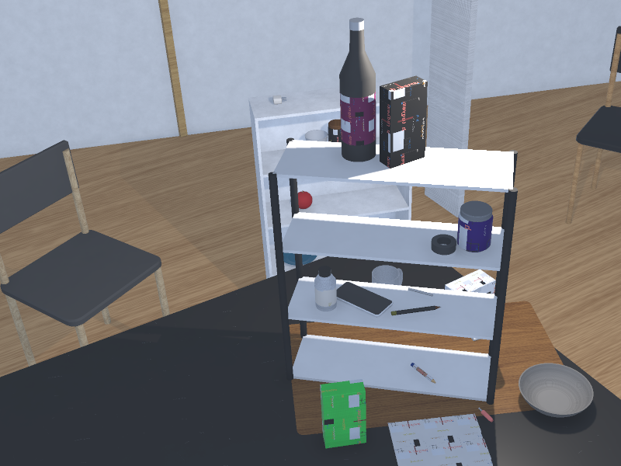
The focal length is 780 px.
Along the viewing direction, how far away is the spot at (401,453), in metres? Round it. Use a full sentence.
The image puts the spot at (401,453) at a depth of 1.8 metres.
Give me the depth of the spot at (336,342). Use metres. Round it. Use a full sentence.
Measured from the camera, the spot at (336,342) is 2.1 metres away.
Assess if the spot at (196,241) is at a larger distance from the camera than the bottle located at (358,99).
yep
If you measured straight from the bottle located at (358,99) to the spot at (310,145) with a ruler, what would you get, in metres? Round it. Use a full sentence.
A straight line from the bottle located at (358,99) to the spot at (310,145) would be 0.2 metres long.
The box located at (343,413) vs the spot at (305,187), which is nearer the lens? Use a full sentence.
The box located at (343,413) and the spot at (305,187) differ in depth, and the closer of them is the box located at (343,413).
